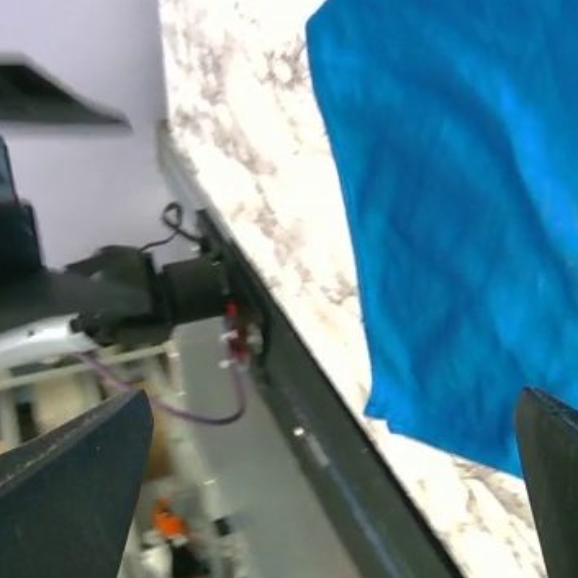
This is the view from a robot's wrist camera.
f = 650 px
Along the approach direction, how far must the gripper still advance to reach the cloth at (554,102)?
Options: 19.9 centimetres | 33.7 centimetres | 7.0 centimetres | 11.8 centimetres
11.8 centimetres
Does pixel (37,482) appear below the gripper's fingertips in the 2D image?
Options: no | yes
yes
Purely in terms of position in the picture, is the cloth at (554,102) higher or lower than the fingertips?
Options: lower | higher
higher
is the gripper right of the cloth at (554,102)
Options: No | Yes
No
